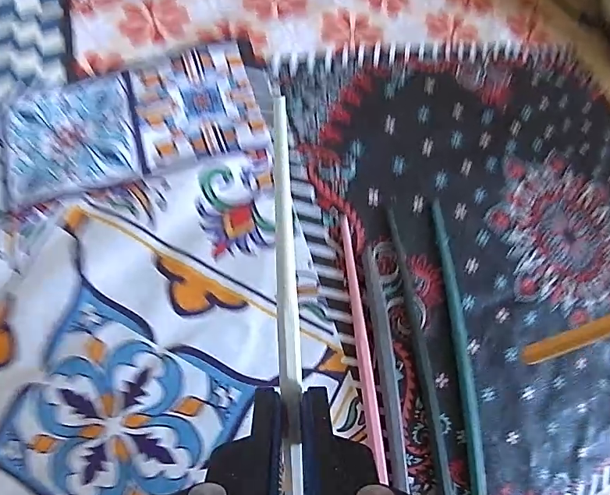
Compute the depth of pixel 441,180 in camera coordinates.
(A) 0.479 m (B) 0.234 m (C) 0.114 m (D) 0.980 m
B
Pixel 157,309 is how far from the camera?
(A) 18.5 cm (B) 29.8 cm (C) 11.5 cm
A
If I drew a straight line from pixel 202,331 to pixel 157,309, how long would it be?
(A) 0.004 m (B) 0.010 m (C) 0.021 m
C
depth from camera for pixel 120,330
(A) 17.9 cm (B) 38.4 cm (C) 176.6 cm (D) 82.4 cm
A
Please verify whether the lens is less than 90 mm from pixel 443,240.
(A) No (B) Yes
A
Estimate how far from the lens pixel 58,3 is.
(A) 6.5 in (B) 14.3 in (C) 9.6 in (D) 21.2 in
C
